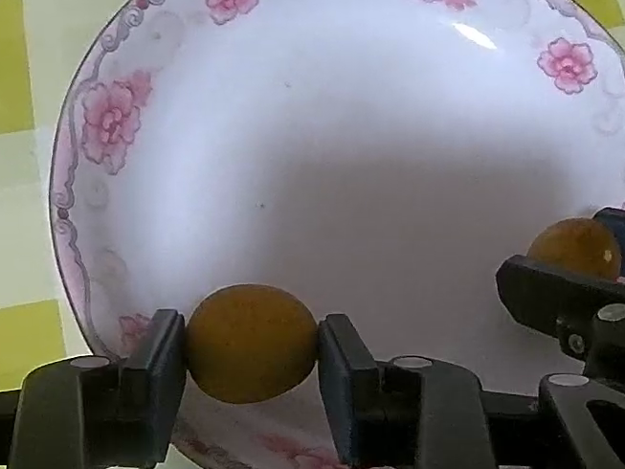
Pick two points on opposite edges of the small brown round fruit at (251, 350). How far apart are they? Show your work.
Real span ≈ 2.5 cm
Endpoints: (251, 284), (251, 402)
Span in the image = 402 − 284 = 118 px
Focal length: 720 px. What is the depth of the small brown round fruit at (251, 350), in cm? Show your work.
Depth = focal length × real span / span in the image = 720 × 2.5 / 118 = 15.3 cm
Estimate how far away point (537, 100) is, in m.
0.222
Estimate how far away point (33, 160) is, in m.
0.215
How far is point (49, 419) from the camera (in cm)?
8.6
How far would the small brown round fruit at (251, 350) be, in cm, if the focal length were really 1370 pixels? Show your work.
Depth = focal length × real span / span in the image = 1370 × 2.5 / 118 = 29.0 cm
